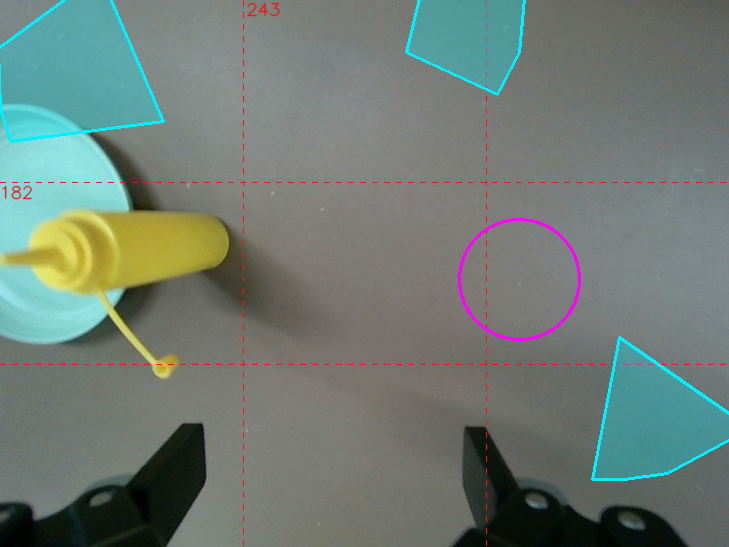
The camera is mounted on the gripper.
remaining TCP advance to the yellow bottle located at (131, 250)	0.09 m.
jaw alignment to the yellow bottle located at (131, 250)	0.12 m left and 0.06 m up.
